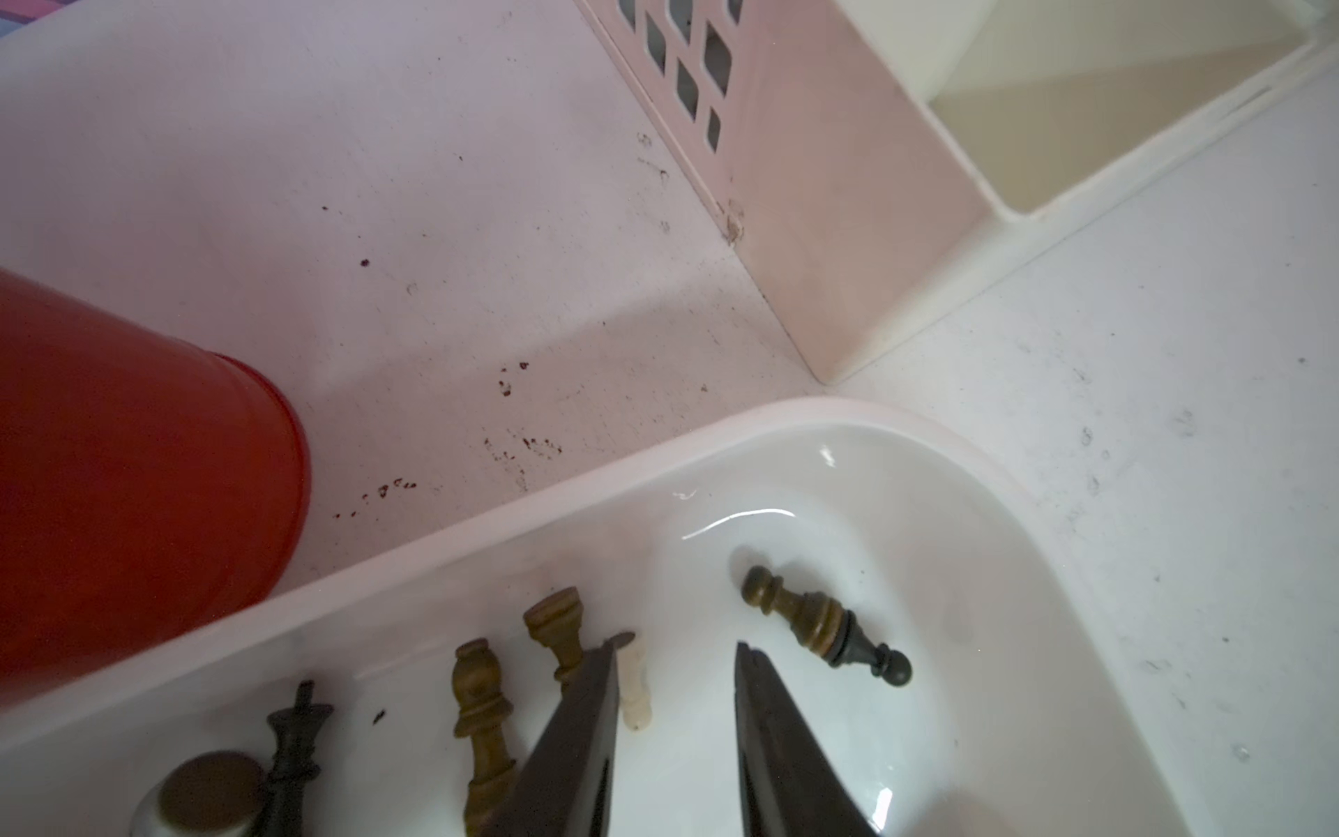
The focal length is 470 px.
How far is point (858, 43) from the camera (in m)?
0.091
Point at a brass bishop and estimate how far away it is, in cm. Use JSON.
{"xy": [479, 711], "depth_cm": 12.4}
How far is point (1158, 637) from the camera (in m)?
0.150
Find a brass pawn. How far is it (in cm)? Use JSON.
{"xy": [819, 627], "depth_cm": 13.1}
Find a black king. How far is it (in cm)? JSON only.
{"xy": [293, 740], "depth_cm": 12.1}
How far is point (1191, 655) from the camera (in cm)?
15.0
